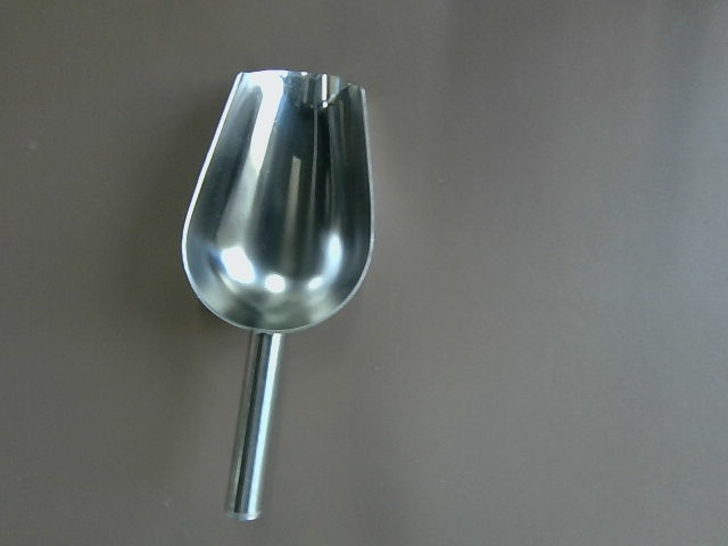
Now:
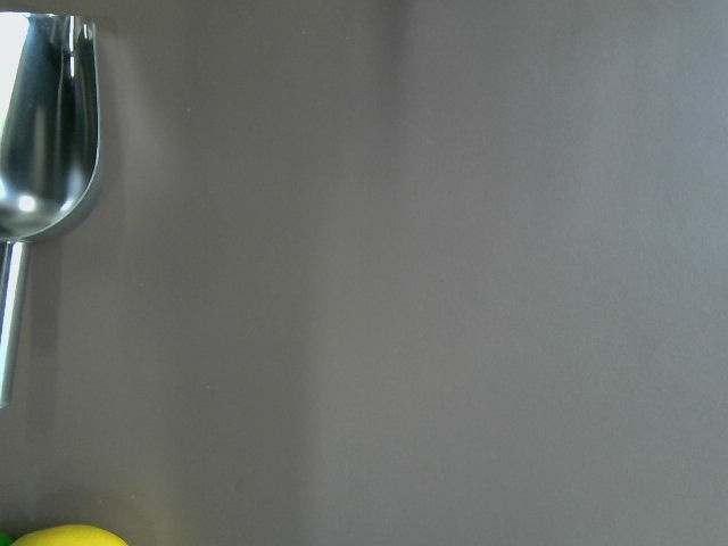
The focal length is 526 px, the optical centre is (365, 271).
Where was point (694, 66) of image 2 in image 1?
out of view
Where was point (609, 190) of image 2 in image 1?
out of view
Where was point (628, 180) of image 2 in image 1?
out of view
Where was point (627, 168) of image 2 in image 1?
out of view
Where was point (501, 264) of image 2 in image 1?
out of view
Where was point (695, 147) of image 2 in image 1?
out of view
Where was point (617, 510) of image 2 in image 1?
out of view
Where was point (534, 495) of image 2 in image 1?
out of view
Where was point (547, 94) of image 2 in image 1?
out of view
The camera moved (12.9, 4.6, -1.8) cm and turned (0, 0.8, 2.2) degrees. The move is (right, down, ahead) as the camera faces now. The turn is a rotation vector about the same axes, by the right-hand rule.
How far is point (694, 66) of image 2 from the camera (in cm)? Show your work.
Same point in image 1: out of view, so can't triangulate
Depth ≈ 32.0 cm
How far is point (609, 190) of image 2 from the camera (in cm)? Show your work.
Same point in image 1: out of view, so can't triangulate
Depth ≈ 32.6 cm
